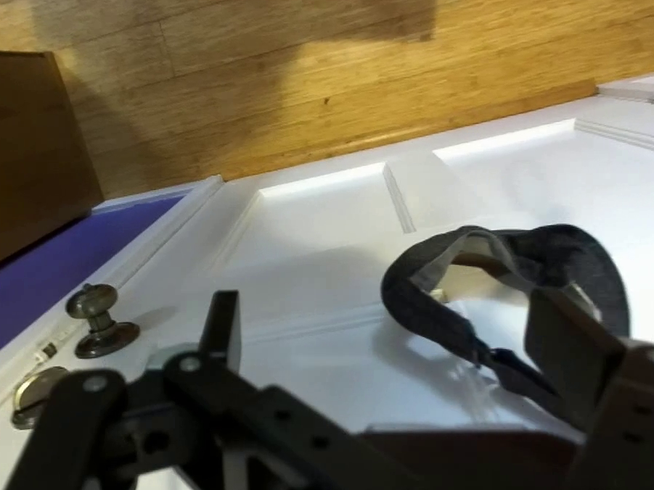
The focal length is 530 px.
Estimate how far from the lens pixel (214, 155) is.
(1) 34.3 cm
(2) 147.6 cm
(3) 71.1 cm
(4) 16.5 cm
2
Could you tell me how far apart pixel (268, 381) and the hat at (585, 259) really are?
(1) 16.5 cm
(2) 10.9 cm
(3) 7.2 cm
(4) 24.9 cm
4
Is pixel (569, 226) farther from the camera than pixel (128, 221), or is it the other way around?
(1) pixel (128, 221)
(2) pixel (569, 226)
1
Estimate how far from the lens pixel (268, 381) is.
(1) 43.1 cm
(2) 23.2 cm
1
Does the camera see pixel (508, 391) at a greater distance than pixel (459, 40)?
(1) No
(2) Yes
1
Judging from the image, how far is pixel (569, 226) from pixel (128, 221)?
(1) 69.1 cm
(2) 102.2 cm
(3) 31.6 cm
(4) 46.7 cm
2
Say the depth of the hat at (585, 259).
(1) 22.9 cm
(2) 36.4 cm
2
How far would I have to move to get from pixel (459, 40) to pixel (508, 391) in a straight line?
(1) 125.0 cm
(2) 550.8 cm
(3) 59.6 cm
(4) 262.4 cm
1
